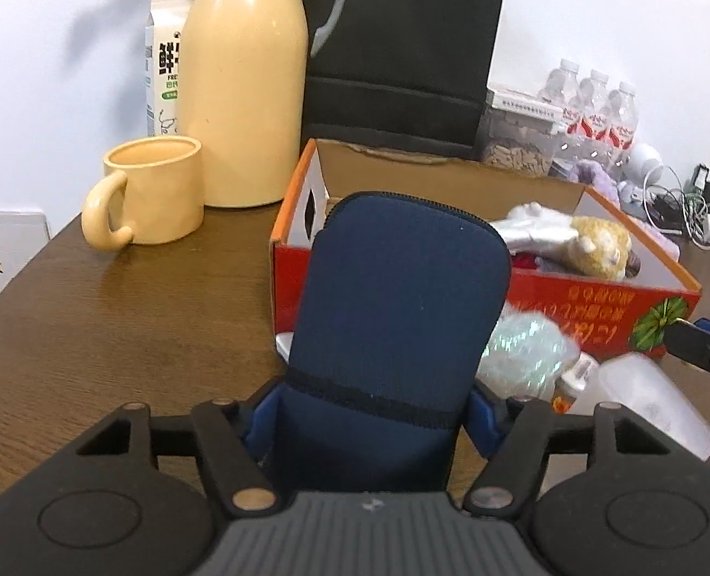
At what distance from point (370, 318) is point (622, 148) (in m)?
0.683

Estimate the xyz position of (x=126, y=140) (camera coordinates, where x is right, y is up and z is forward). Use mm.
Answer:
(-414, 262, 610)

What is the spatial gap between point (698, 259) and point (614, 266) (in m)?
0.403

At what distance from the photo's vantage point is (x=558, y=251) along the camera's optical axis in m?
0.310

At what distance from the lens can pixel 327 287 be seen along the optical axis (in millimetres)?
114

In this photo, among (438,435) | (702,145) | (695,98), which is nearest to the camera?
(438,435)

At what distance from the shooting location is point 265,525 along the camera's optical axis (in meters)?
0.053

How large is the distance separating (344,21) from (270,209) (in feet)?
0.870

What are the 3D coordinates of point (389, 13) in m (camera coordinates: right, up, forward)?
(0.039, 0.345, 0.423)

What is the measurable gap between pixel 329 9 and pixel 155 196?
1.062 feet

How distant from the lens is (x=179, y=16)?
1.197ft

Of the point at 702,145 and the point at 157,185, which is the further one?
the point at 702,145

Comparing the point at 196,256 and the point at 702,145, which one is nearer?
the point at 196,256

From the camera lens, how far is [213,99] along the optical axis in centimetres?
34.0

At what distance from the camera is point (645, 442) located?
0.071 meters

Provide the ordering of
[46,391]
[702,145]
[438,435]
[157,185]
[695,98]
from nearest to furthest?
1. [438,435]
2. [46,391]
3. [157,185]
4. [695,98]
5. [702,145]

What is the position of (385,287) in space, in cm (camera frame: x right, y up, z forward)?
(0.8, 0.0, 11.0)

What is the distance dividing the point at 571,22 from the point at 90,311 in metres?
0.749

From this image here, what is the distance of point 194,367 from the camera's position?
22.8 cm

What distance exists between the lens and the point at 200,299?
11.06 inches

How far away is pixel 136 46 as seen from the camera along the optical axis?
515 mm

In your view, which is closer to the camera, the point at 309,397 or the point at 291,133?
the point at 309,397
